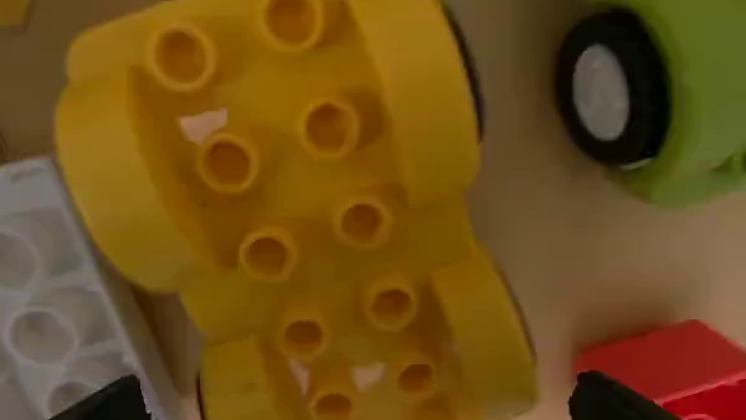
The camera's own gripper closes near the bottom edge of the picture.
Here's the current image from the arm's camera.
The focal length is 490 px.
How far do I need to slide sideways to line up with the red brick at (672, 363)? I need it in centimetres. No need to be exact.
7 cm right, roughly.
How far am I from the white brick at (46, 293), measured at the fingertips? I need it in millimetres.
approx 63 mm
